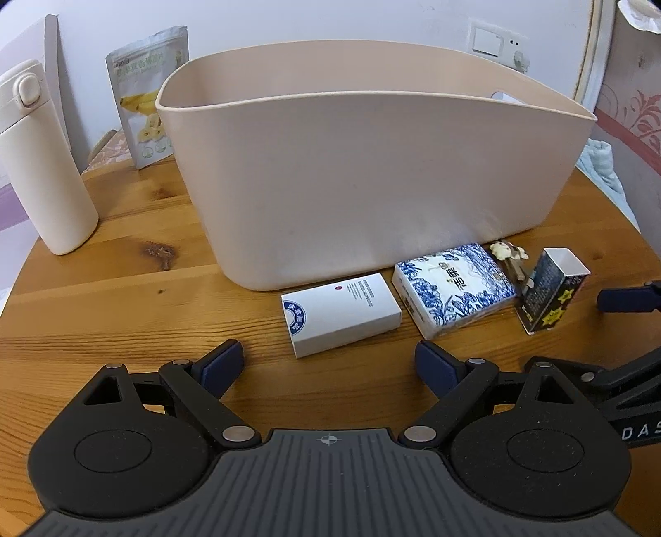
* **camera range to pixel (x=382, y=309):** 16 cm
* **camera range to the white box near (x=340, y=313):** 16 cm
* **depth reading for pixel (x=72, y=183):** 19 cm
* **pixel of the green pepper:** Can't see any green pepper
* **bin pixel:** (x=372, y=177)
